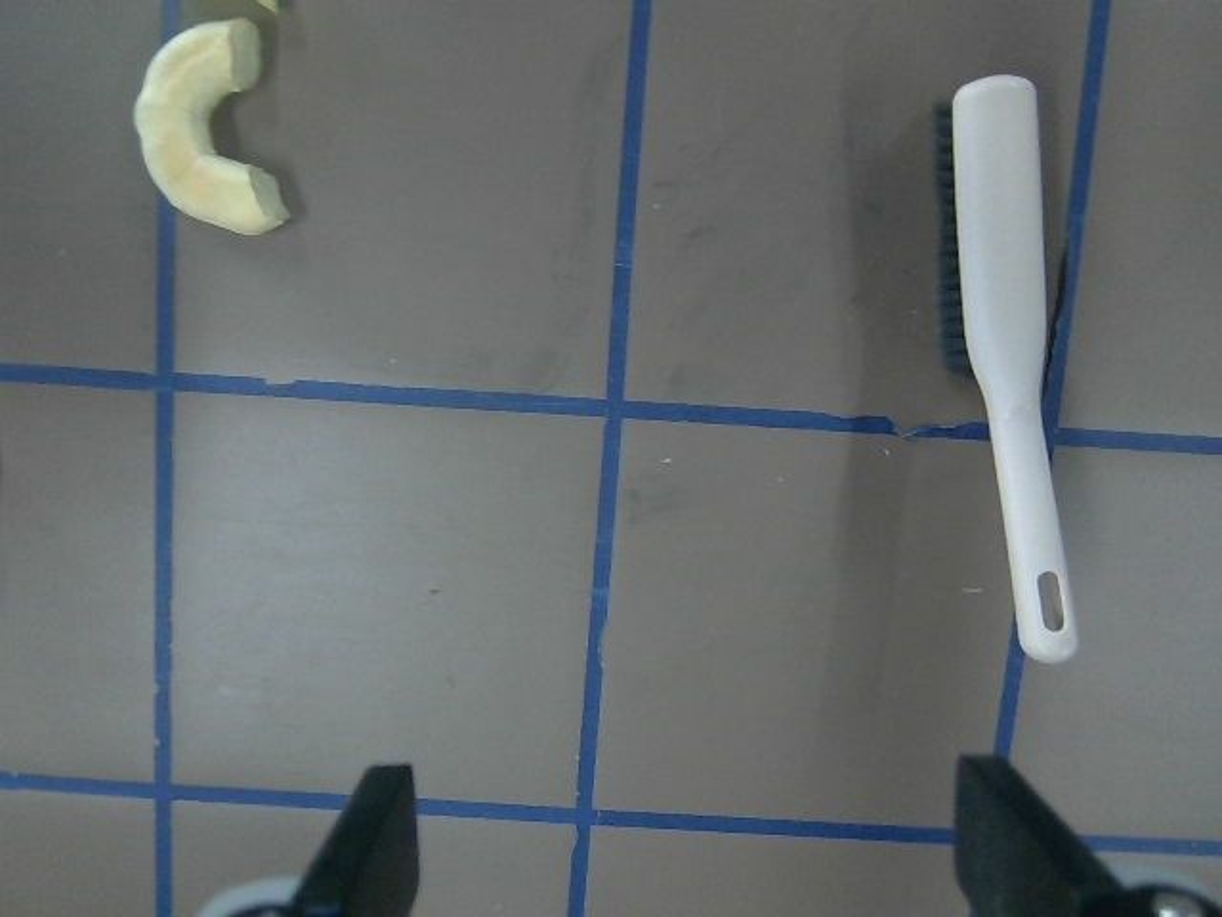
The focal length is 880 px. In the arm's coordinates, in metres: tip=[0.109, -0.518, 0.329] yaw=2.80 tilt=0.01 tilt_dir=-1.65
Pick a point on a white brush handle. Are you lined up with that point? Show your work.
White brush handle: pixel (995, 119)
Spot straight below the gripper: (640, 513)
Gap right in the picture ≈ 0.169 m
Gap up in the picture ≈ 0.193 m
Picture right, in the arm's axes = (cos(yaw), sin(yaw)) = (cos(2.80), sin(2.80)) = (-0.942, 0.335)
Picture up, in the arm's axes = (-sin(yaw), cos(yaw)) = (-0.335, -0.942)
Move = gap right × picture right + gap up × picture up = 0.169 × (-0.942, 0.335) + 0.193 × (-0.335, -0.942) = (-0.224, -0.125) m
Goal = tip + move = (0.109, -0.518) + (-0.224, -0.125) = (-0.115, -0.643) m
Length of the move = √((-0.224)² + (-0.125)²) = 0.257 m
Lined up (within 0.02 m)? 0.257 ≥ 0.02, so no
